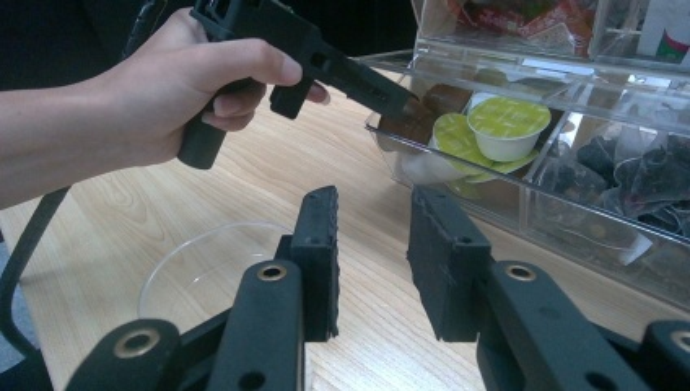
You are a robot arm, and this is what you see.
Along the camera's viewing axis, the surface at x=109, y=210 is 35 cm out.
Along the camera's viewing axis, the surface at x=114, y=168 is 21 cm out.
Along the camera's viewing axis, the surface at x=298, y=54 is 19 cm out.
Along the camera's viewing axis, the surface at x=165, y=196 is 37 cm out.
